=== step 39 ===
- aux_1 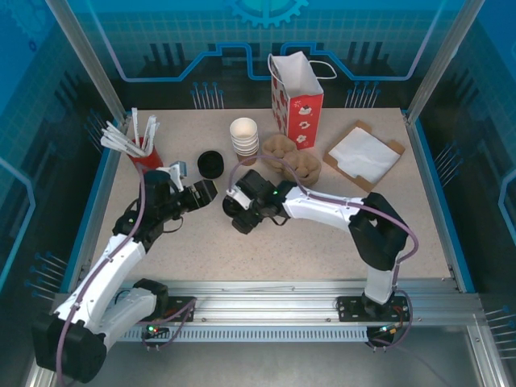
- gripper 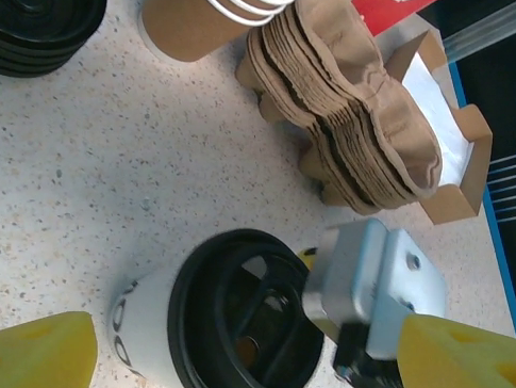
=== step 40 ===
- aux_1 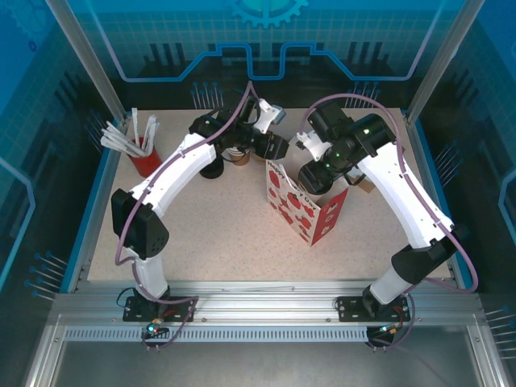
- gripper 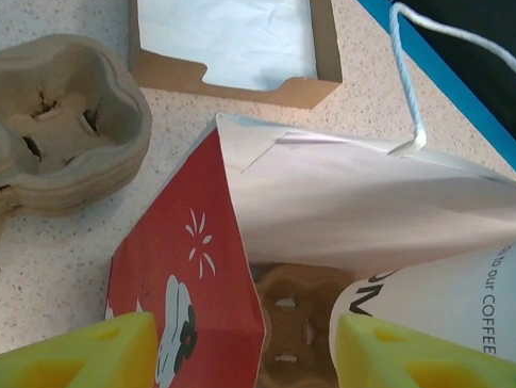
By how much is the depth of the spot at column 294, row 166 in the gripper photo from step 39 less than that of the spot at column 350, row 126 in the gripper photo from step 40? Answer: 0.066 m
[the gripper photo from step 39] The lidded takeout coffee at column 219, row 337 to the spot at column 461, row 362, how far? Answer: about 0.112 m
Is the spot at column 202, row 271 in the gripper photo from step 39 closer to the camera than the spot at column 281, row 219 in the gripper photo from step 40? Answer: yes
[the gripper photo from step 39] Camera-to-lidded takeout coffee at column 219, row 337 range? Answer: about 0.167 m
